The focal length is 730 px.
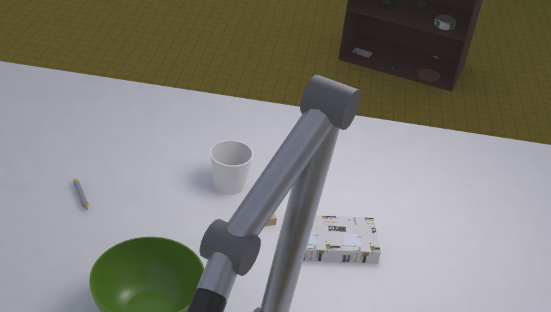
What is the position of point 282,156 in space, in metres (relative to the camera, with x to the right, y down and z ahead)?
(0.010, 0.000, 0.961)

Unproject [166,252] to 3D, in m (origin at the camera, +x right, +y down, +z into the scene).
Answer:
(-0.195, 0.172, 1.304)

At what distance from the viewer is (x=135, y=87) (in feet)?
6.00

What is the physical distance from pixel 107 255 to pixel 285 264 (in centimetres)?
36.9

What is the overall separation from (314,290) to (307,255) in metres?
0.08

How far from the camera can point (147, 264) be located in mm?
1308

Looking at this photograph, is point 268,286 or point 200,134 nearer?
point 268,286

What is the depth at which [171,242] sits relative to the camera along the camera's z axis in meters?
1.29

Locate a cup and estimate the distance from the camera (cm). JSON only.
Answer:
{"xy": [229, 174], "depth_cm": 148.6}

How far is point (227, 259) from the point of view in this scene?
37.50 inches

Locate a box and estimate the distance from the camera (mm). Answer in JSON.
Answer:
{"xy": [343, 240], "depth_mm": 1406}

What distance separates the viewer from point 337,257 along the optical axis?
1.39 metres

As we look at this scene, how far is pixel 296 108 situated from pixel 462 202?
476 millimetres

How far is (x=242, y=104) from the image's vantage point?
1809 mm

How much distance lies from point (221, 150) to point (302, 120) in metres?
0.60

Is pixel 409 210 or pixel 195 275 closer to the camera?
pixel 195 275

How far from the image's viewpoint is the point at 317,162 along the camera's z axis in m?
0.99

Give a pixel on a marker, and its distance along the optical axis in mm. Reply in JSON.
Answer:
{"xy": [80, 193], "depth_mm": 1475}

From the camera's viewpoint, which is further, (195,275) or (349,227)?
(349,227)

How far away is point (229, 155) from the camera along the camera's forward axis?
155.3cm
